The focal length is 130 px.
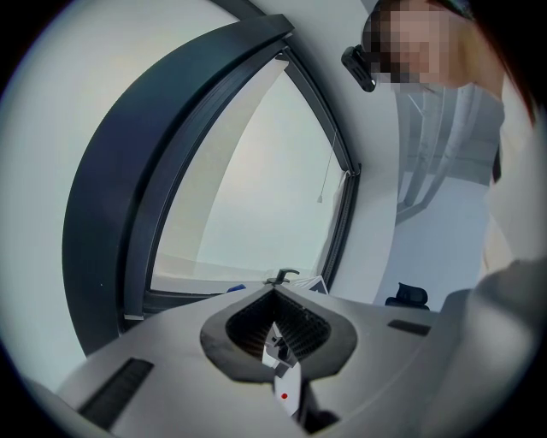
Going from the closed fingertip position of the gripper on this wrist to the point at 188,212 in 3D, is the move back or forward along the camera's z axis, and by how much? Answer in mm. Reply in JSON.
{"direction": "forward", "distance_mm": 123}

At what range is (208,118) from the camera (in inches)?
6.05

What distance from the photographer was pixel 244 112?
0.270 m

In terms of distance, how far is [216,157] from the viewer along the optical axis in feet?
0.825

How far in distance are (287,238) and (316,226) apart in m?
0.225

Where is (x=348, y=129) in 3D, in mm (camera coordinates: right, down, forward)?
(434, -515, 586)

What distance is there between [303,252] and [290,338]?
20.49 inches

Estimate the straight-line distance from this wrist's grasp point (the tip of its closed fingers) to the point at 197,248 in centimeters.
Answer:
22.5

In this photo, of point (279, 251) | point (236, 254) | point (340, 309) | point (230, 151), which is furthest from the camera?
point (279, 251)

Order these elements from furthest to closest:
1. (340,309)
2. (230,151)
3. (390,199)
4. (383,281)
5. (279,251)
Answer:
(390,199)
(383,281)
(279,251)
(230,151)
(340,309)

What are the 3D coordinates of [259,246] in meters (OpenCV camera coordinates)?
(-0.039, 0.082, 0.384)

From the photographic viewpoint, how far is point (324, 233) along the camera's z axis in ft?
2.332

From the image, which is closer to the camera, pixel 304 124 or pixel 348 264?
pixel 304 124

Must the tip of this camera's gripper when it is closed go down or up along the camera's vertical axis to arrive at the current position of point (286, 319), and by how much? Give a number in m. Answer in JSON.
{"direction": "down", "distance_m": 0.021}

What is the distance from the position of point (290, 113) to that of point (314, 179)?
0.281 metres

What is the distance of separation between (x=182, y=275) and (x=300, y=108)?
655 millimetres

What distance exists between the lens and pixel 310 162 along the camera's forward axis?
49.8 cm

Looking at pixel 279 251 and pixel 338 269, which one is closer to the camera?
pixel 279 251

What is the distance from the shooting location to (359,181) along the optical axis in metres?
0.775

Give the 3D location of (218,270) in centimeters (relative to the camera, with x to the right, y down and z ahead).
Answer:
(-13.6, 12.9, 29.9)

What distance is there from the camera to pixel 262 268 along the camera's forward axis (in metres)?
0.409

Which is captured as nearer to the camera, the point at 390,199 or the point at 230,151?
the point at 230,151

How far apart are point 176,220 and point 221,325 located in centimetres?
23.7

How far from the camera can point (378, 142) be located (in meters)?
0.554

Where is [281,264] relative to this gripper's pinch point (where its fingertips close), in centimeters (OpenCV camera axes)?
(2.7, 11.8, 36.5)

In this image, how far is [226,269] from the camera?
0.316 m

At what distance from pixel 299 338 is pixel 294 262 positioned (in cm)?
48.1
